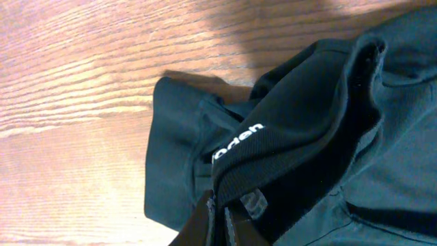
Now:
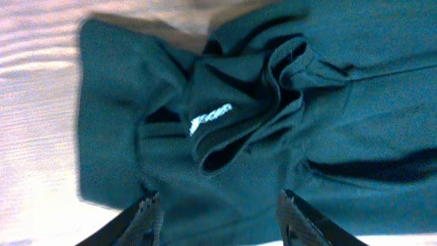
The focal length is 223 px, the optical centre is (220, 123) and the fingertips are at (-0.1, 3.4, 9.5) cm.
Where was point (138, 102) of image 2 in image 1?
[196, 142]
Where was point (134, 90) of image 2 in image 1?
[193, 132]
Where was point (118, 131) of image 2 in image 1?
[179, 164]
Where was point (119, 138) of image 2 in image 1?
[179, 170]
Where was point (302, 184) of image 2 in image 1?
[340, 228]
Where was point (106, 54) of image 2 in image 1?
[173, 103]
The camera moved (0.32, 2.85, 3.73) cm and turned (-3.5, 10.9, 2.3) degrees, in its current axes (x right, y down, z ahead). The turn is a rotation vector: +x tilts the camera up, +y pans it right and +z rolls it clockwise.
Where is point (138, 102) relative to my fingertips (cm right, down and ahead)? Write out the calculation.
In image 1: (196, 142)
Lens distortion: small
Without the rotation = (196, 142) rotated by (3.5, -10.9, -2.3) degrees = (152, 131)
Shift in y = 131 - 102 = 29 px
Pixels from centre = 131 - 123 = 8 px
Depth = (focal length * move down - pixels from centre * move ahead) / shift = (223 * 2.85 - 8 * 3.73) / 29 = (635.55 - 29.84) / 29 = 605.71 / 29 = 20.9 cm
Right of the camera = (x - centre x) * depth / focal length = (138 - 220) * 20.9 / 223 = -7.7 cm
Down from the camera = (y - centre y) * depth / focal length = (102 - 123) * 20.9 / 223 = -2.0 cm
From the fingertips = (right, down, depth) - fingertips = (-7.7, -2.0, 20.9) - (-0.1, 3.4, 9.5) = (-7.6, -5.4, 11.4) cm
Is that point where the fingertips would close? no
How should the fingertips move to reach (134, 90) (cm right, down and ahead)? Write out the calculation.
In image 1: (193, 132)
Lens distortion: small
Without the rotation = (193, 132) rotated by (3.5, -10.9, -2.3) degrees = (149, 120)
Shift in y = 120 - 90 = 30 px
Pixels from centre = 120 - 123 = -3 px
Depth = (focal length * move down - pixels from centre * move ahead) / shift = (223 * 2.85 - (-3) * 3.73) / 30 = (635.55 - (-11.19)) / 30 = 646.74 / 30 = 21.6 cm
Right of the camera = (x - centre x) * depth / focal length = (134 - 220) * 21.6 / 223 = -8.3 cm
Down from the camera = (y - centre y) * depth / focal length = (90 - 123) * 21.6 / 223 = -3.2 cm
From the fingertips = (right, down, depth) - fingertips = (-8.3, -3.2, 21.6) - (-0.1, 3.4, 9.5) = (-8.2, -6.6, 12.1) cm
Is that point where the fingertips would close? no
